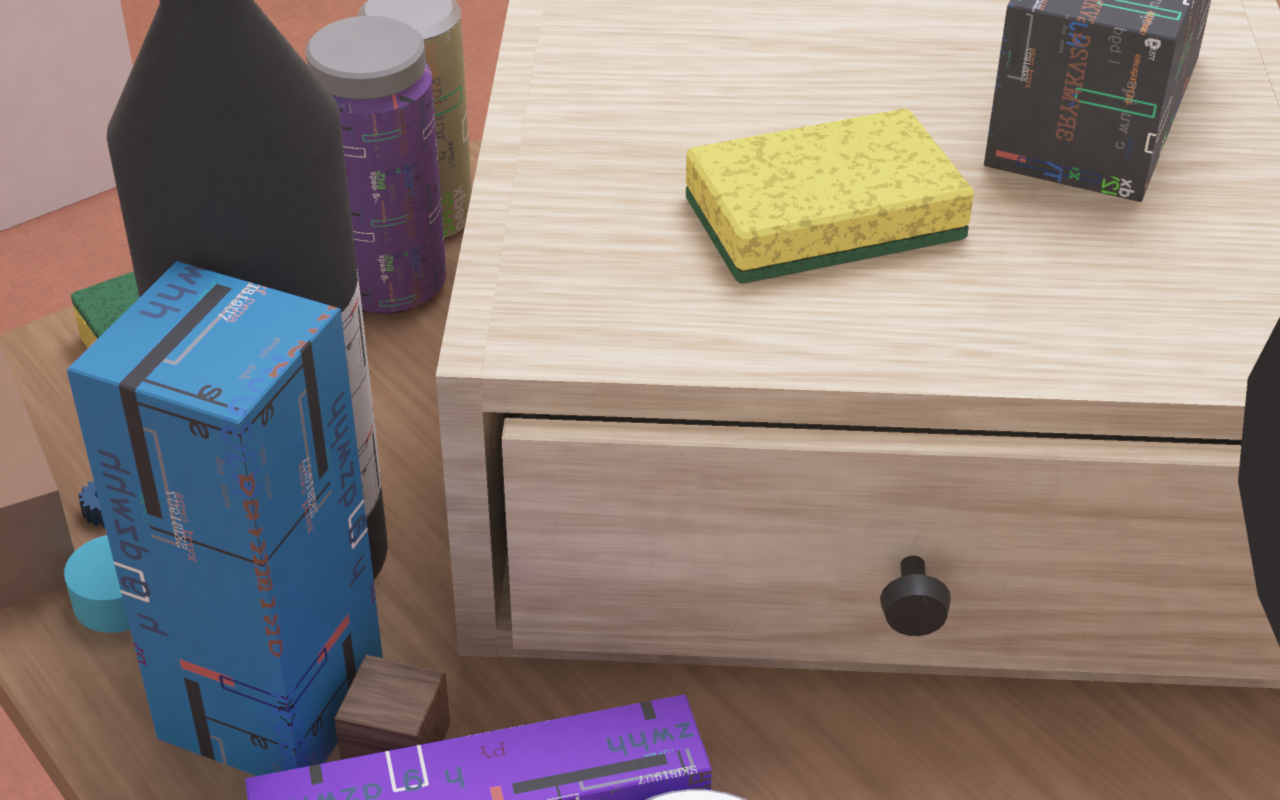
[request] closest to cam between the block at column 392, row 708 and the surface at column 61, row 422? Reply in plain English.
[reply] Between the block at column 392, row 708 and the surface at column 61, row 422, the one that comes first in depth is the block at column 392, row 708.
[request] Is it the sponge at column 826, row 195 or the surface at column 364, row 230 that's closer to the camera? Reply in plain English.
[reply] Comparing the sponge at column 826, row 195 and the surface at column 364, row 230, the smaller distance from the camera belongs to the sponge at column 826, row 195.
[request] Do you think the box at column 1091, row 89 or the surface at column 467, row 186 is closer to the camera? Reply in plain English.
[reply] Looking at the box at column 1091, row 89 and the surface at column 467, row 186, the camera sits closer to the box at column 1091, row 89.
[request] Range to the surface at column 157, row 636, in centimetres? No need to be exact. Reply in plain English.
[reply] Looking through the camera, the surface at column 157, row 636 is about 77 cm away.
